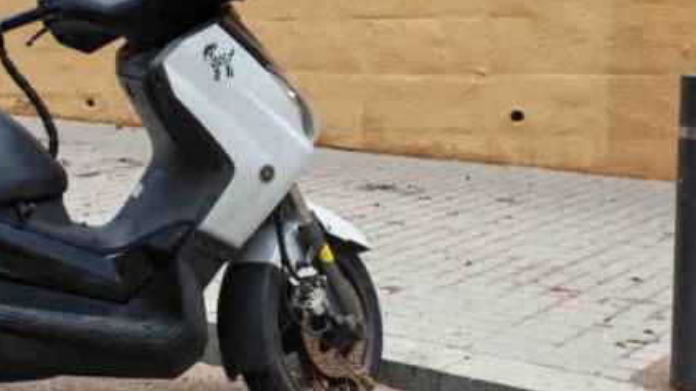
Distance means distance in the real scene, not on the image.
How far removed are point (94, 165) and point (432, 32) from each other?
7.66 ft

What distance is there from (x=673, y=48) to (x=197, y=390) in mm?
4717

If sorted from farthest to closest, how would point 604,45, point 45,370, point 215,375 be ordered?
point 604,45 > point 215,375 > point 45,370

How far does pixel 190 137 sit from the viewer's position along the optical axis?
4.52 meters

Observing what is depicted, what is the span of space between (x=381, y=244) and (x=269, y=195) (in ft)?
9.64

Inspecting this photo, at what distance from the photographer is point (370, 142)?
400 inches

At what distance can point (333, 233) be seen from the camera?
4.83 metres

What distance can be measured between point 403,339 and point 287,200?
1157 mm

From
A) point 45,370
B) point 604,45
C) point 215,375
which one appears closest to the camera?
point 45,370

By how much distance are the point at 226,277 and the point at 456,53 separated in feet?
17.4

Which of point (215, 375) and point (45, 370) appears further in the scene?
point (215, 375)

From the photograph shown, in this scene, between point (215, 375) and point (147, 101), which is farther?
point (215, 375)

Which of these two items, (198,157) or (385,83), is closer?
(198,157)

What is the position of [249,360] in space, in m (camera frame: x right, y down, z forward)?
(-0.30, 0.50, 4.49)

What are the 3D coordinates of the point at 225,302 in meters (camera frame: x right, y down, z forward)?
(-0.38, 0.33, 4.57)

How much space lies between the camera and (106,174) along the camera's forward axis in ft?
29.9

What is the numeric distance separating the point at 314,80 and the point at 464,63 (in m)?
1.16

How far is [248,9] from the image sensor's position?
418 inches

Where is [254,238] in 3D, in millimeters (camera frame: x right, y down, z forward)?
(-287, 132, 4597)

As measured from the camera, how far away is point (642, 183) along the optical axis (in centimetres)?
906

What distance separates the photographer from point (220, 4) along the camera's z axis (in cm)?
447

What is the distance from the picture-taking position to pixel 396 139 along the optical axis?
33.0 feet

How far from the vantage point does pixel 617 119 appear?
9.20 m
